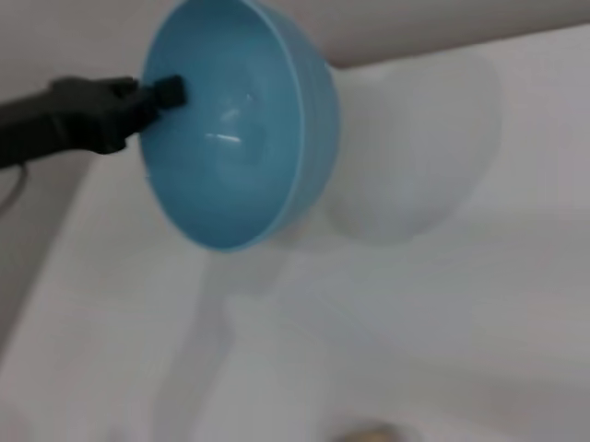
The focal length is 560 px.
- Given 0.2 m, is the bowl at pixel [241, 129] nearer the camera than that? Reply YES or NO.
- NO.
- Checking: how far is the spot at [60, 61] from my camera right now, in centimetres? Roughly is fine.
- 72 cm.
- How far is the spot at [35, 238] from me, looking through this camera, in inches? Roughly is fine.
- 31 in.
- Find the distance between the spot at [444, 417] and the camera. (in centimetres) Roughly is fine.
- 34 cm.
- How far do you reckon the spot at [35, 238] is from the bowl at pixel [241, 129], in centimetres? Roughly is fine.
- 51 cm.
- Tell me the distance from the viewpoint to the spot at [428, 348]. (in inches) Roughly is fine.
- 14 in.
